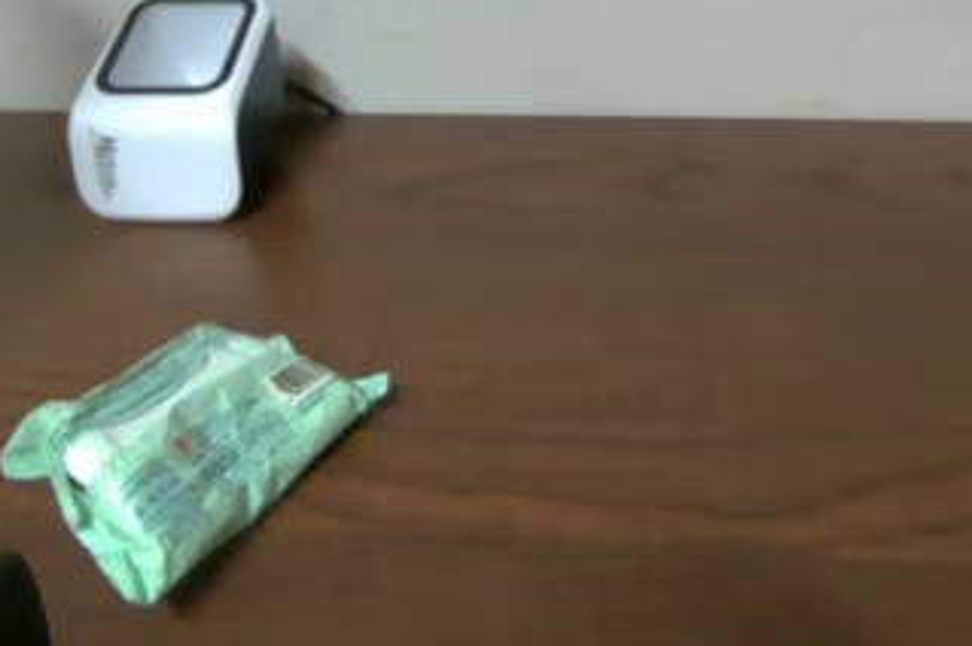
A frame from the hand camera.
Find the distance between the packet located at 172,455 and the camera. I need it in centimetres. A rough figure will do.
It's roughly 31 centimetres from the lens.

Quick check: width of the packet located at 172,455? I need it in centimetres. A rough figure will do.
I'd estimate 6 centimetres.

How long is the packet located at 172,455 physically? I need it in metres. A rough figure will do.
Roughly 0.10 metres.

